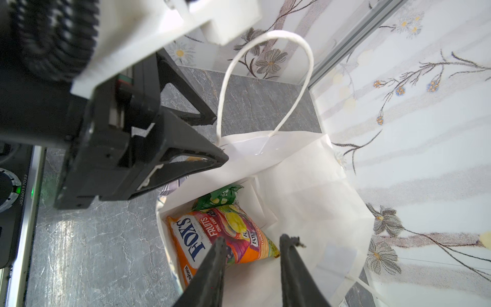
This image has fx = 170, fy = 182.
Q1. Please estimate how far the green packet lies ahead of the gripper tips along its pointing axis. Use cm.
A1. The green packet is 18.8 cm ahead.

